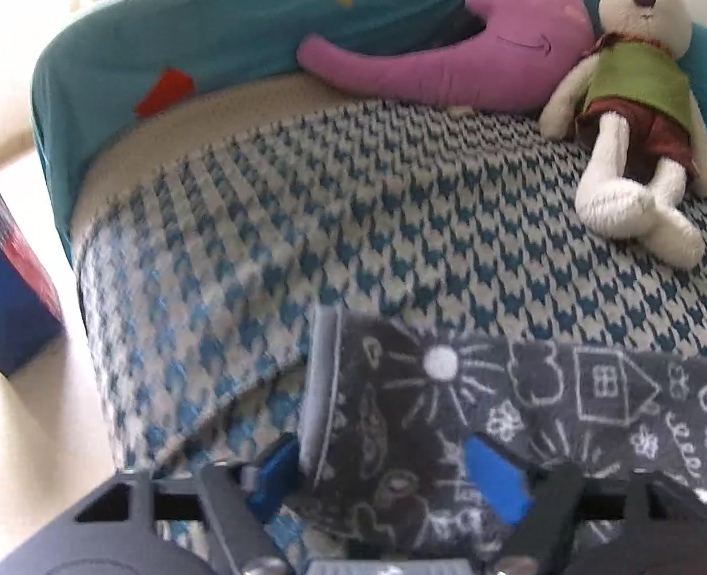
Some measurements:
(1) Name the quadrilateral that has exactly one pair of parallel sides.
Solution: A trapezium (trapezoid in American English)
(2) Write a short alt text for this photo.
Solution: Gripper over a doodle-patterned grey cloth on a houndstooth cover, with soft toys behind.
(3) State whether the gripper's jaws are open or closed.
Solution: Open
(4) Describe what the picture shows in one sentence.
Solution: A gripper with blue pads reaches towards a dark grey cloth with white doodles on a houndstooth-covered bed or sofa, with a pink crescent-shaped cushion and a cream stuffed toy in clothes at the back.
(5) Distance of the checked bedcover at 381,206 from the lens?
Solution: Its depth is about 252 mm.
